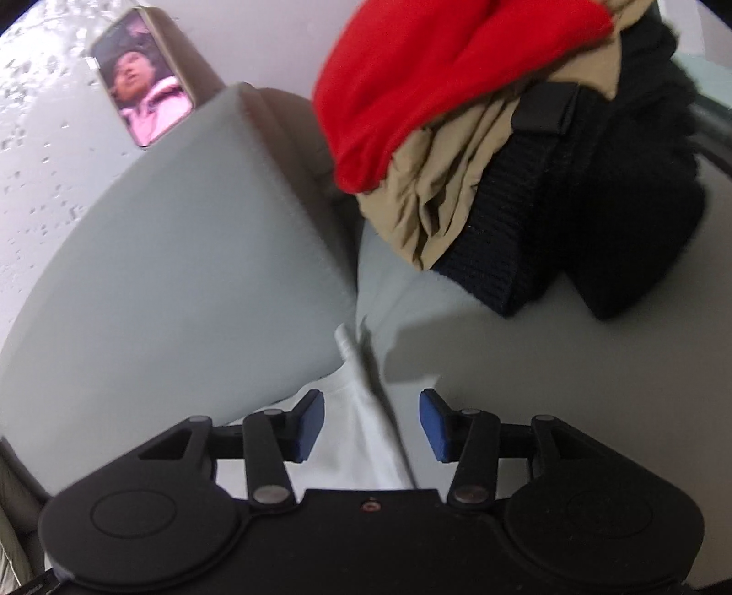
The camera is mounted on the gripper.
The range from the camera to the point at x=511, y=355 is 6.4 inches.
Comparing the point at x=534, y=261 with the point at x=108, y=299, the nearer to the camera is the point at x=534, y=261.
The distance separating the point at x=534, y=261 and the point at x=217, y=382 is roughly 12.9 inches.
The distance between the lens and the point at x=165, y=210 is 10.6 inches.
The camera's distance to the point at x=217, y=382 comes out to 13.5 inches.
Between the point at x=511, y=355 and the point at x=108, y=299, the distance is 15.3 inches.
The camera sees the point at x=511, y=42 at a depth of 4.7 inches.
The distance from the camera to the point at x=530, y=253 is 6.2 inches.
